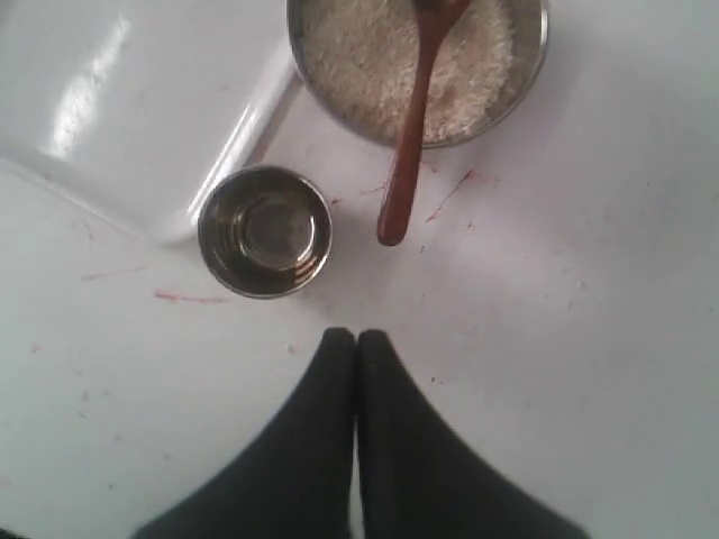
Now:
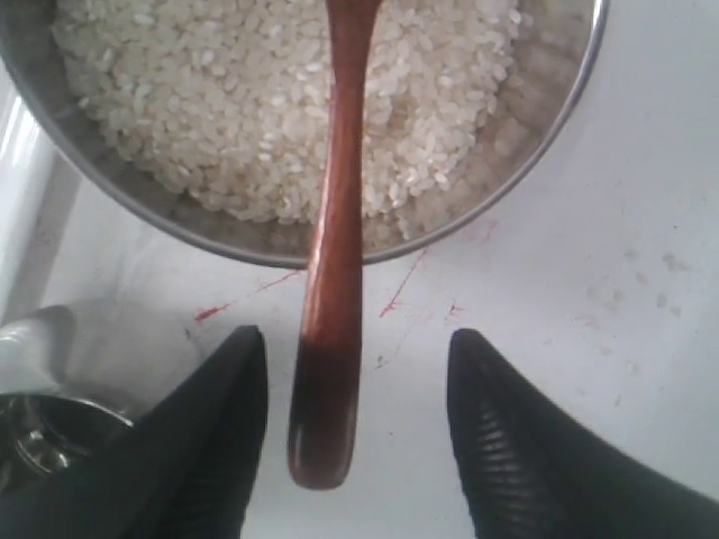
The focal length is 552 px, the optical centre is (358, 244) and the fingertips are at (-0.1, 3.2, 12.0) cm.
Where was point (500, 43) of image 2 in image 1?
[501, 68]
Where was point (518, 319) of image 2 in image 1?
[508, 239]
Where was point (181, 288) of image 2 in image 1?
[323, 183]
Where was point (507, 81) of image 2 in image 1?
[504, 88]
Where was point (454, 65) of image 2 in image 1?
[476, 76]
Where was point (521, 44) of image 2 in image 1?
[512, 70]
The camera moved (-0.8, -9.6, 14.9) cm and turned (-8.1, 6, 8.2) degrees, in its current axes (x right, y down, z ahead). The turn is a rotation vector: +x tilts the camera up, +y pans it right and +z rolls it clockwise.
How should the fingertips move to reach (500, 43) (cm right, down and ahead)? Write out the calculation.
In image 1: (501, 68)
Lens distortion: small
With the camera's turn undone = (501, 68) rotated by (8.1, -6, -8.2) degrees = (414, -34)
Disparity in x = 414 - 500 = -86 px
Pixels from centre = 414 - 358 = 56 px
Depth = (focal length * move right - pixels from centre * move ahead) / disparity = (552 * (-0.8) - 56 * 14.9) / (-86) = (-441.6 - 834.4) / (-86) = -1276 / (-86) = 14.8 cm
Right of the camera = (x - centre x) * depth / focal length = (500 - 358) * 14.8 / 552 = 3.8 cm
Down from the camera = (y - centre y) * depth / focal length = (43 - 244) * 14.8 / 552 = -5.4 cm
From the fingertips = (right, down, depth) - fingertips = (3.8, -5.4, 14.8) - (-0.1, 3.2, 12.0) = (3.9, -8.6, 2.8) cm
Would the fingertips close on that exact spot? no
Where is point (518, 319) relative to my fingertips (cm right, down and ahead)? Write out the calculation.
In image 1: (508, 239)
Lens distortion: small
With the camera's turn undone = (508, 239) rotated by (8.1, -6, -8.2) degrees = (441, 144)
Disparity in y = 144 - 319 = -175 px
Pixels from centre = 144 - 244 = -100 px
Depth = (focal length * move down - pixels from centre * move ahead) / disparity = (552 * (-9.6) - (-100) * 14.9) / (-175) = (-5299.2 - (-1490)) / (-175) = -3809.2 / (-175) = 21.8 cm
Right of the camera = (x - centre x) * depth / focal length = (518 - 358) * 21.8 / 552 = 6.3 cm
Down from the camera = (y - centre y) * depth / focal length = (319 - 244) * 21.8 / 552 = 3.0 cm
From the fingertips = (right, down, depth) - fingertips = (6.3, 3.0, 21.8) - (-0.1, 3.2, 12.0) = (6.4, -0.2, 9.8) cm
Would the fingertips close on that exact spot? no
